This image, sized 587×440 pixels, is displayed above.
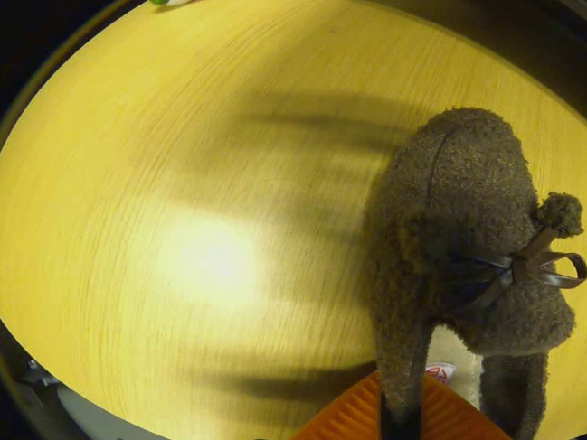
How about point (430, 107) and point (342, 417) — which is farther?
point (430, 107)

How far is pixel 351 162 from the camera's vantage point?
171mm

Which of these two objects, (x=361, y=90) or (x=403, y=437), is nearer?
(x=403, y=437)

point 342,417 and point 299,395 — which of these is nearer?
point 342,417

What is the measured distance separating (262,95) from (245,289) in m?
0.138

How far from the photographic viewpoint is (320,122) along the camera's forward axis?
0.176 meters

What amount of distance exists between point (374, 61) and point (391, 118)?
2.41 inches

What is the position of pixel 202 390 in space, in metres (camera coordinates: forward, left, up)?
(0.153, 0.072, -0.116)

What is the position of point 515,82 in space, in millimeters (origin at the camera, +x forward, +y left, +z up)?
(187, -186, 164)

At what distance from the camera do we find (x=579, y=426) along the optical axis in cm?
12.4

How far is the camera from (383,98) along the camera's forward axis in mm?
180

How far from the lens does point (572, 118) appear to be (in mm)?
183

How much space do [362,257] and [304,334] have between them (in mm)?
62

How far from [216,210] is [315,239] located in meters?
0.062

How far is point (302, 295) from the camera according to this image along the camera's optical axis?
159 mm

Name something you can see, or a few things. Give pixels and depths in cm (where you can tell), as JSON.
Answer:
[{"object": "yellow wood floor", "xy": [184, 218], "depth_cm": 16.8}, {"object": "fuzzy brown shoe", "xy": [467, 228]}]

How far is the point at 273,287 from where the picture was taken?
0.160 metres

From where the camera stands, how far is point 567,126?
0.181 meters
